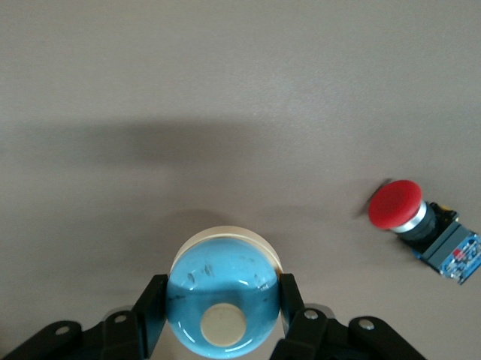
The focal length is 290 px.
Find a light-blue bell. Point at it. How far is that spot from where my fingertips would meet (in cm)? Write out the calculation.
Where the fingertips would meet: at (223, 286), depth ≈ 16.4 cm
Light-blue bell: at (222, 296), depth ≈ 13.0 cm
Ahead = object depth - fingertip depth = 13.0 - 16.4 = -3.4 cm
Right of the fingertips ≈ 0.2 cm
Down from the fingertips ≈ -0.8 cm
Straight-line distance = sqrt(ahead^2 + right^2 + down^2) = sqrt((-3.4)^2 + 0.2^2 + (-0.8)^2) = 3.5 cm
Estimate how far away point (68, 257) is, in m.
0.21
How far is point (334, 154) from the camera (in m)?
0.20
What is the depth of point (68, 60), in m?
0.19
